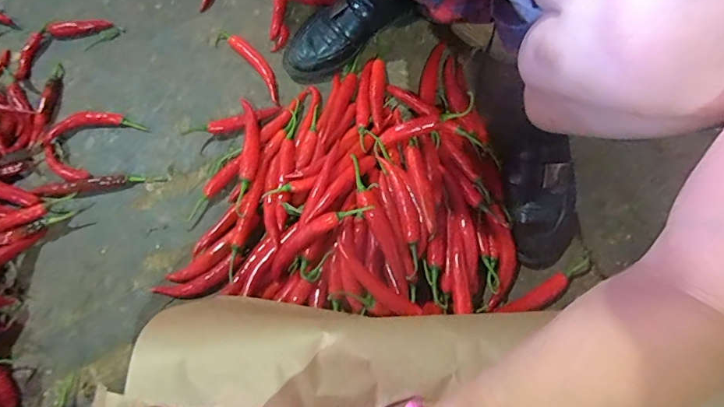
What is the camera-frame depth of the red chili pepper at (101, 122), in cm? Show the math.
Opposite edges: (52, 172), (121, 114)
Real span parallel to the image plane: about 12.4 cm
Apparent span = sqrt((121 - 52)^2 + (172 - 114)^2) = 90 px
Focal length: about 460 px
Distance = focal length * real span / apparent span = 460 * 12.4 / 90 = 63.4 cm
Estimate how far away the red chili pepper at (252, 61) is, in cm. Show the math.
Opposite edges: (220, 33), (279, 102)
Real span parallel to the image plane: about 13.2 cm
Apparent span = sqrt((279 - 220)^2 + (102 - 33)^2) = 91 px
Distance = focal length * real span / apparent span = 460 * 13.2 / 91 = 66.7 cm
